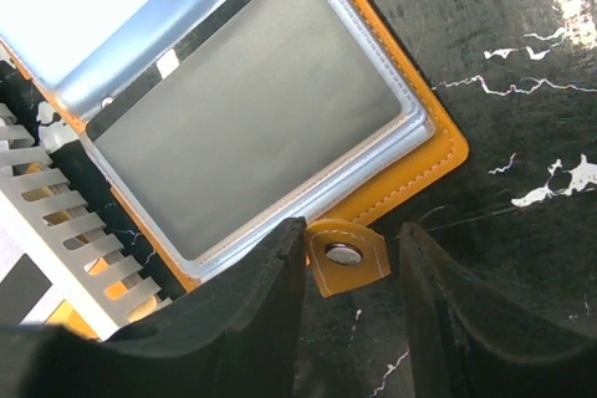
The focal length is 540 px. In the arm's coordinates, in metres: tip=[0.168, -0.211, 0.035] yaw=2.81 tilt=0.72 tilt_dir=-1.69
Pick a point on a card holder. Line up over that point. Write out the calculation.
Card holder: at (241, 96)
Where the gripper would land: (349, 233)
Gap right in the picture ~ -0.034 m
Gap up in the picture ~ 0.037 m
Picture right, in the arm's axes = (cos(yaw), sin(yaw)) = (cos(2.81), sin(2.81)) = (-0.946, 0.326)
Picture up, in the arm's axes = (-sin(yaw), cos(yaw)) = (-0.326, -0.946)
Move = gap right * picture right + gap up * picture up = -0.034 * (-0.946, 0.326) + 0.037 * (-0.326, -0.946) = (0.020, -0.046) m
New position = tip + move = (0.168, -0.211) + (0.020, -0.046) = (0.188, -0.257) m
Length of the move = sqrt(0.020**2 + (-0.046)**2) = 0.050 m
Lined up to begin with (within 0.02 m)? 0.050 >= 0.02, so no
